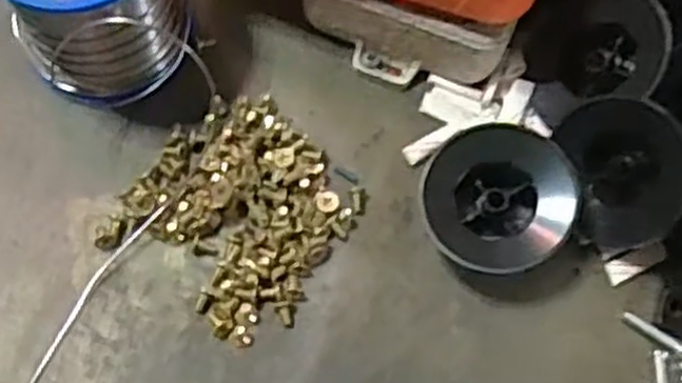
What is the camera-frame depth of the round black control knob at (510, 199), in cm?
27.7
